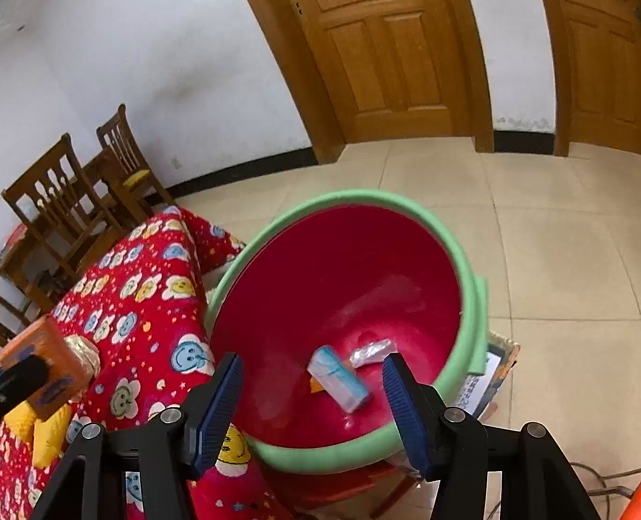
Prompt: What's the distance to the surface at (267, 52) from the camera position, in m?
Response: I'd estimate 1.203 meters.

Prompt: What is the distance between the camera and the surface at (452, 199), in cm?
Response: The depth is 106.8 centimeters.

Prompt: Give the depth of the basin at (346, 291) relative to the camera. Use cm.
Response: Approximately 37.3 centimeters.

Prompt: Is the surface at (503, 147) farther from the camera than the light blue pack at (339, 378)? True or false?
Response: true

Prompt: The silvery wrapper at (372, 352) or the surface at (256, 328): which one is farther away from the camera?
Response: Farther: the silvery wrapper at (372, 352)

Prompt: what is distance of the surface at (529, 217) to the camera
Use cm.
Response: Around 86.2 centimeters.

